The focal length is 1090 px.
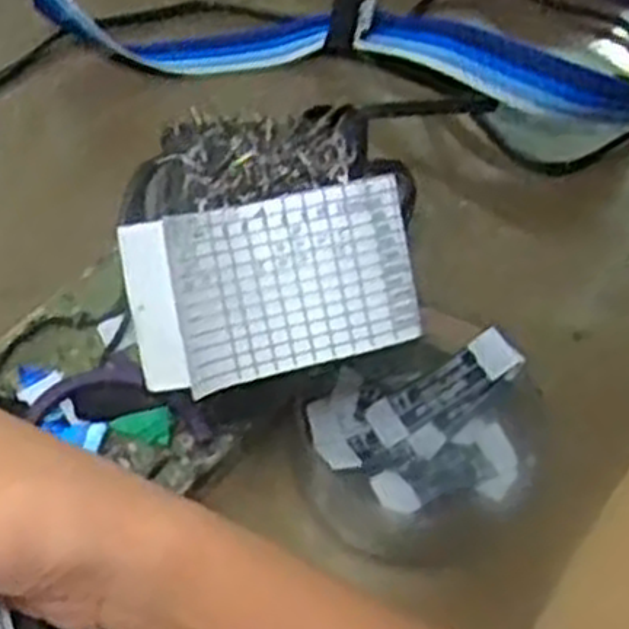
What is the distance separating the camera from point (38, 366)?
1.451 feet

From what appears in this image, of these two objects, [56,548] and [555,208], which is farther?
[555,208]

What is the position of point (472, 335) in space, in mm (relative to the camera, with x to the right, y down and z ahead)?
(66, 9, 464)

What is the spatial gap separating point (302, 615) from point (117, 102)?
1.124 feet

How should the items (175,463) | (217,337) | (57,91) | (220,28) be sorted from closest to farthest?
(217,337) → (175,463) → (57,91) → (220,28)

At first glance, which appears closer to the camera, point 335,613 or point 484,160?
point 335,613

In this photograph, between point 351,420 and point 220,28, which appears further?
point 220,28

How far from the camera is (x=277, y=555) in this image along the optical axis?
0.313 m

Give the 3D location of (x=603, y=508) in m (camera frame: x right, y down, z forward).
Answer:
(0.118, 0.080, 0.458)

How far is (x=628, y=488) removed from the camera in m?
0.466

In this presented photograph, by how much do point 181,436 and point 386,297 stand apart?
0.100 meters

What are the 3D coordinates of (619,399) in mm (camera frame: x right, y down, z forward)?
(135, 38, 497)

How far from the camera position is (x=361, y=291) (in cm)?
39.6

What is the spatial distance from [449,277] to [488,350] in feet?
0.288

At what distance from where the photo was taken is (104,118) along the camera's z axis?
22.04 inches

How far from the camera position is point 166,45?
627 mm

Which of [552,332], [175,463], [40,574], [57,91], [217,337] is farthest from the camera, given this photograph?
[57,91]

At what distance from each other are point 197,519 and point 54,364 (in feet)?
0.531

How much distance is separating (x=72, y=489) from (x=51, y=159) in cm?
28.0

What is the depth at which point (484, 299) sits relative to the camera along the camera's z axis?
530 mm

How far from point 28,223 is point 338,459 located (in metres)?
0.190

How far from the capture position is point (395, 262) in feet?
1.323

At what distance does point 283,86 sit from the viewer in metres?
0.597
